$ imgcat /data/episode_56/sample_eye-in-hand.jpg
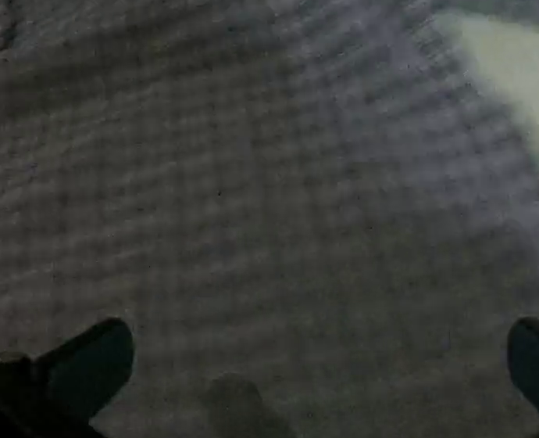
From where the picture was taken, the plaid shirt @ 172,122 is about 252 mm away.
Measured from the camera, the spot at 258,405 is 173 mm away.
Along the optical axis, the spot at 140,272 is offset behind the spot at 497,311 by 31 mm.
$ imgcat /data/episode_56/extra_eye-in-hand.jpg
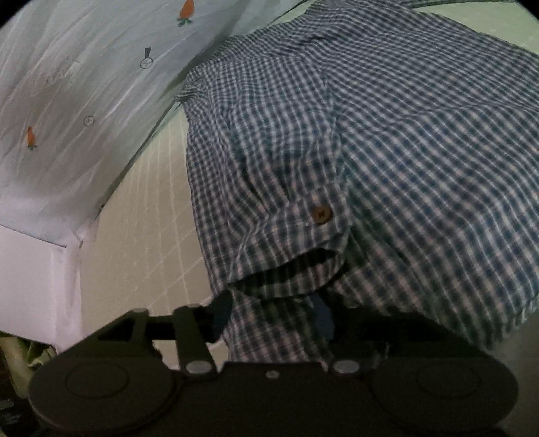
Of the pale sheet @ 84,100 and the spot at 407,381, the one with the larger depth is the pale sheet @ 84,100.
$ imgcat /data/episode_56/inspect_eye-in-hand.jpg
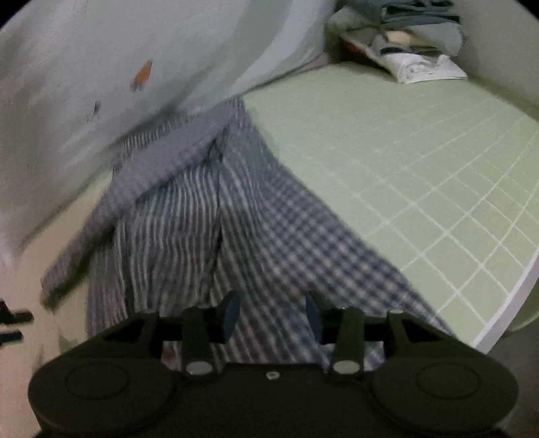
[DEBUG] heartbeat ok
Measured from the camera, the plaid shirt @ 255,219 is 243 mm away.
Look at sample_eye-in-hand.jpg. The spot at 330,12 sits 267 mm from the camera.
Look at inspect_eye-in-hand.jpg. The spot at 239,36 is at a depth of 432 mm.
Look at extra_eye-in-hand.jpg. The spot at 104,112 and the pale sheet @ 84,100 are 65 mm apart.
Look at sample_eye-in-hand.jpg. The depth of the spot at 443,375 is 169 mm.
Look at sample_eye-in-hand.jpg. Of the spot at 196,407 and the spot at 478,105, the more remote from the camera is the spot at 478,105.
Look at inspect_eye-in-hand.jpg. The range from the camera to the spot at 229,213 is 253 mm.
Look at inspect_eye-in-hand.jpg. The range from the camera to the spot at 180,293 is 213 mm.
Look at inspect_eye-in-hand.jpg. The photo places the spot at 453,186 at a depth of 214 mm.
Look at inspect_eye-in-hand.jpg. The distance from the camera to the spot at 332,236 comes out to 209 mm.
